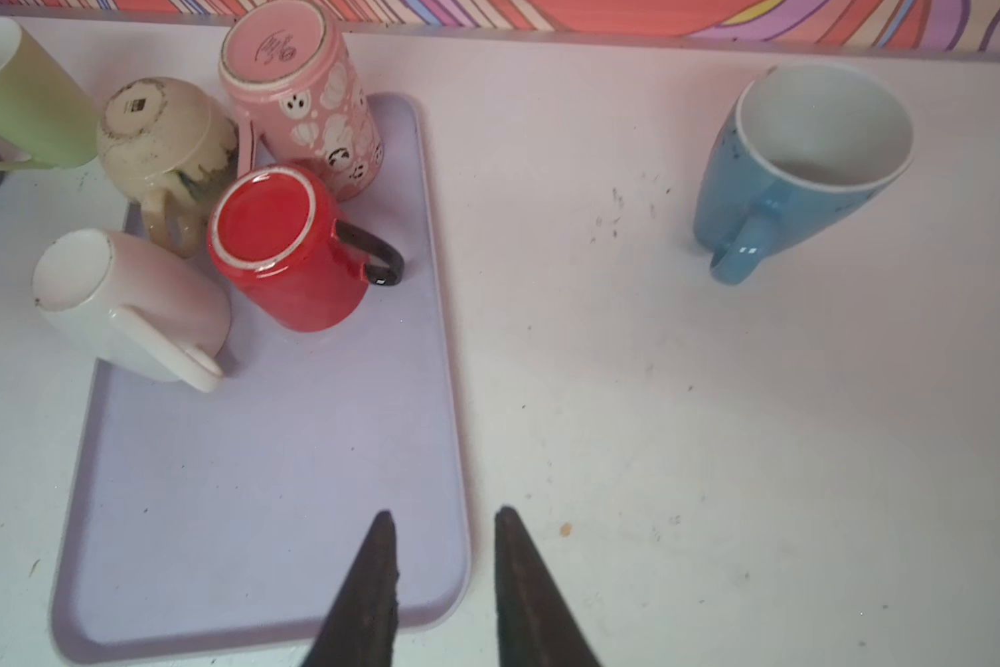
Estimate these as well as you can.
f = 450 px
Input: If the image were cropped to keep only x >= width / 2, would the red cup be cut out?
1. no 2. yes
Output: 2
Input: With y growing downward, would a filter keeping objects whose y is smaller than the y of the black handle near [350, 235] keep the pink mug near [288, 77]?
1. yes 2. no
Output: 1
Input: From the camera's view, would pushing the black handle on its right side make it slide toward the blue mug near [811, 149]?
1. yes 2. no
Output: 2
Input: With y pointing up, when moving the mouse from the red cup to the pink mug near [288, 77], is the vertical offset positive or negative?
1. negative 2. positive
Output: 2
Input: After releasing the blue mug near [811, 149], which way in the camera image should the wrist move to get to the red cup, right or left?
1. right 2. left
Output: 2
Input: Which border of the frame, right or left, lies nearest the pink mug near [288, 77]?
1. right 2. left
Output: 2
